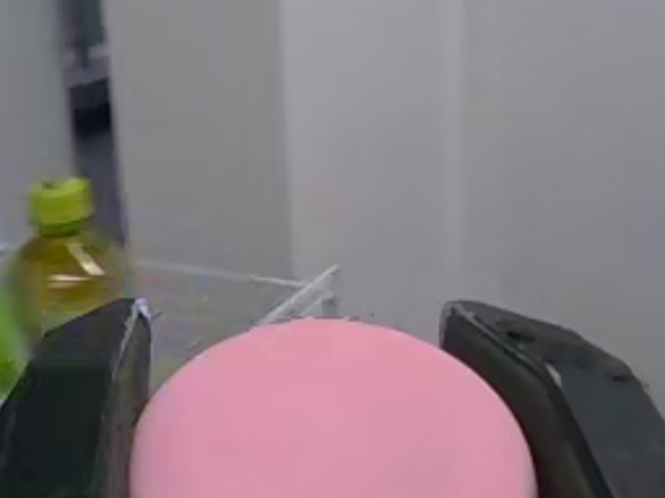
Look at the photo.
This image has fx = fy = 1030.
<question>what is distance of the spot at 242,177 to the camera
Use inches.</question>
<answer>32.6 inches or so.</answer>
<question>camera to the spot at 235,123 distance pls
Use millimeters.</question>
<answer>Approximately 816 millimeters.</answer>
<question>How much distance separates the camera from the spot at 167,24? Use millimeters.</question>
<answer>Maybe 818 millimeters.</answer>
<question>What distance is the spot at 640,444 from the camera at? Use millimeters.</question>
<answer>About 75 millimeters from the camera.</answer>
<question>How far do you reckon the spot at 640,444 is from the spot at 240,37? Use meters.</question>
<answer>I'd say 0.745 meters.</answer>
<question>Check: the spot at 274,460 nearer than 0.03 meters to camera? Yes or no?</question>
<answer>No.</answer>
